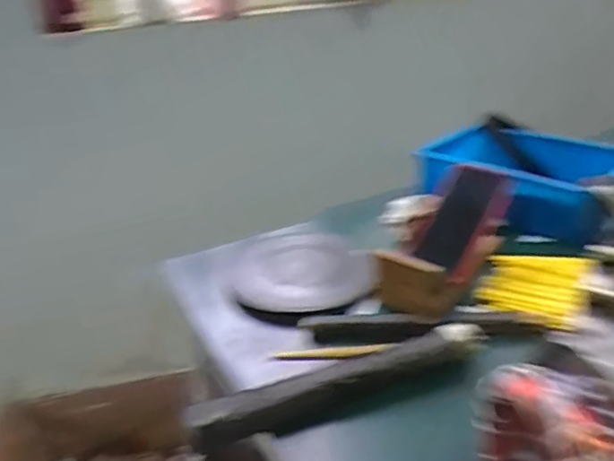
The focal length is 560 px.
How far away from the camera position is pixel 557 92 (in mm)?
1839

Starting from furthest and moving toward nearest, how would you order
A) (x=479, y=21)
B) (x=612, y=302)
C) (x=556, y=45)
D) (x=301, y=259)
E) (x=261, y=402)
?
(x=556, y=45) > (x=479, y=21) > (x=301, y=259) > (x=612, y=302) > (x=261, y=402)

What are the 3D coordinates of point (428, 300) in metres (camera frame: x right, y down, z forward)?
(0.137, 0.080, 0.634)

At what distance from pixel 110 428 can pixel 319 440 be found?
2.340ft

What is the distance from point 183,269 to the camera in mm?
787

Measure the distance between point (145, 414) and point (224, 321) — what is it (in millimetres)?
532

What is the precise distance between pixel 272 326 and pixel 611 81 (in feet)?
5.64

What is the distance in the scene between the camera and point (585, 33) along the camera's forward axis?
1731 mm

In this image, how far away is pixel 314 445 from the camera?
48.6 centimetres

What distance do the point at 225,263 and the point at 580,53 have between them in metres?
1.53

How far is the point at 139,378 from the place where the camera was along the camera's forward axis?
1.01 m

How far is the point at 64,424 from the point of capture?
1020mm

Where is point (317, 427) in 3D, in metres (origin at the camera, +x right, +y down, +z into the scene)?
(0.010, 0.179, 0.508)

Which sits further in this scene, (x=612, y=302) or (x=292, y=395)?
(x=612, y=302)

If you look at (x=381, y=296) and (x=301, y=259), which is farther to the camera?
(x=301, y=259)

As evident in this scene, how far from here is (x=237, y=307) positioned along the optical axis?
2.123ft

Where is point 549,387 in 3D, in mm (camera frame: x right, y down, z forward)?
(149, 96, 343)

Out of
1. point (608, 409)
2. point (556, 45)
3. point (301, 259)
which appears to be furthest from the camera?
point (556, 45)

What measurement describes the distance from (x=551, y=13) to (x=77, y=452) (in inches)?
66.38

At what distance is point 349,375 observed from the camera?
0.52 m

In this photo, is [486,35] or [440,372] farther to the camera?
[486,35]

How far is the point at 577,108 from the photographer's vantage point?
1.88m

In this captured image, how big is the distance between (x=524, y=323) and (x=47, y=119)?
70.0 cm
